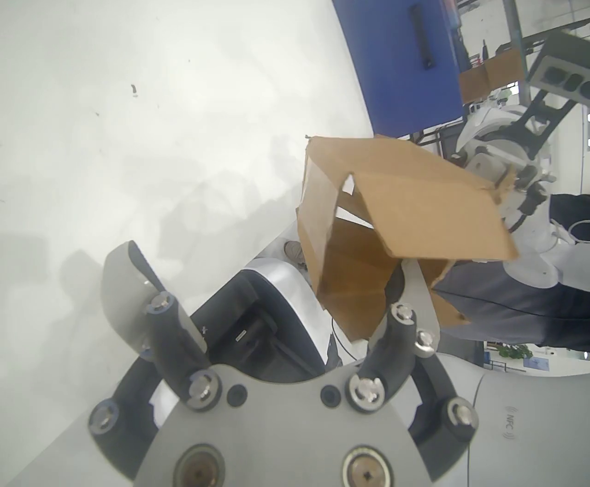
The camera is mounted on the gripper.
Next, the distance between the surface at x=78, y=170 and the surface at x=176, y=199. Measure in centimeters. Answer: 7.9 cm
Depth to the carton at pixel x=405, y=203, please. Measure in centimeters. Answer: 9.0 cm
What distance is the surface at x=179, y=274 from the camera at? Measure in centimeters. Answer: 21.9 cm
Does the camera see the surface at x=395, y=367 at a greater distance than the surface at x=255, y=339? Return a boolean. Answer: false
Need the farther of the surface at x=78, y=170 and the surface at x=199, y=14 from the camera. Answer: the surface at x=199, y=14
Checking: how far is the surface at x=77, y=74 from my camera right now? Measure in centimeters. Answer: 16.3 cm
